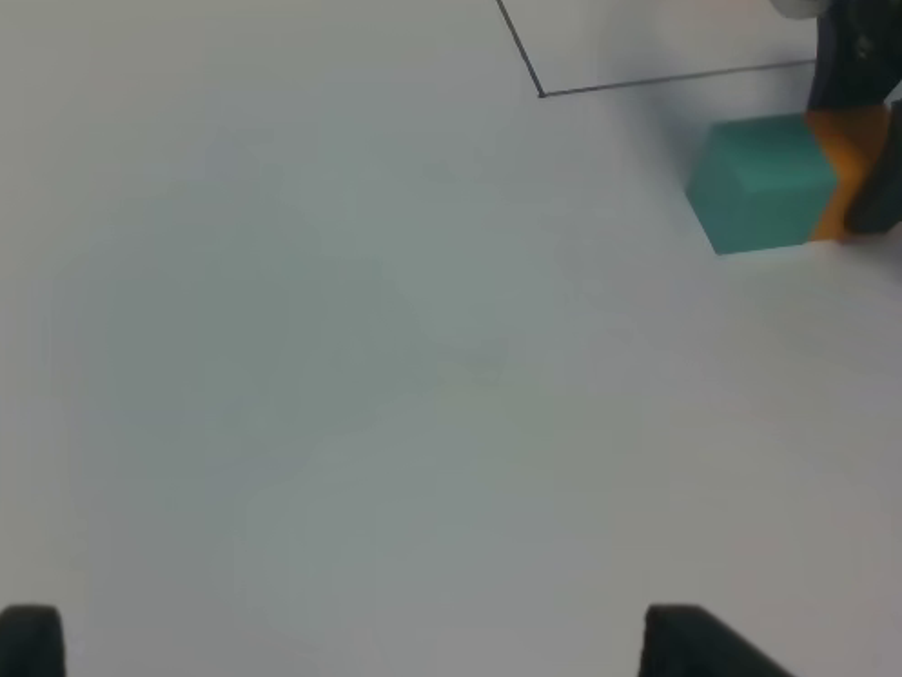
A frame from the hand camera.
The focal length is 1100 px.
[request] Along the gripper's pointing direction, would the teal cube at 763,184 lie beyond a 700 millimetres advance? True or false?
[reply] false
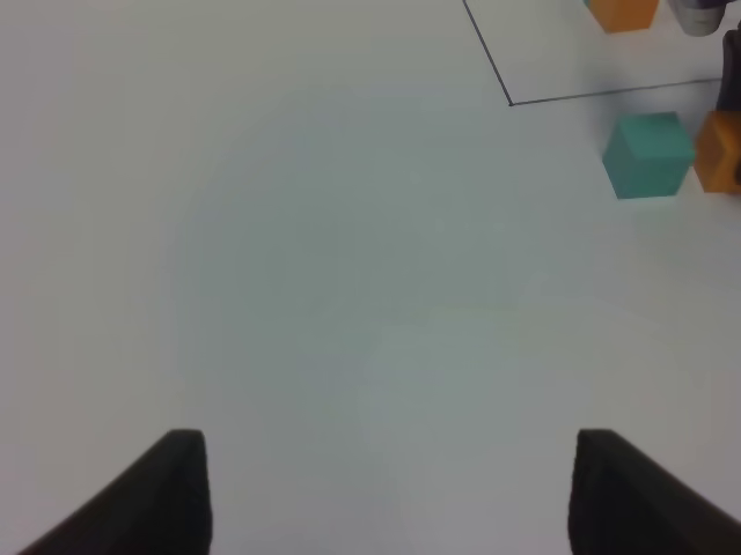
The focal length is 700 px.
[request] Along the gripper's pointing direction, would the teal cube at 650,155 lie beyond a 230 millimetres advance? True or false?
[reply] true
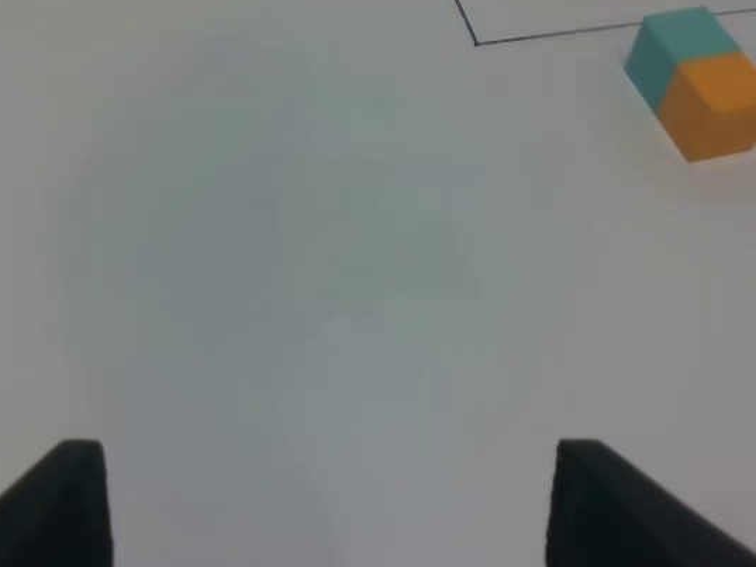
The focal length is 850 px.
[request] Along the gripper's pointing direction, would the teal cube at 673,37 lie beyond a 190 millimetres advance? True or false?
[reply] true
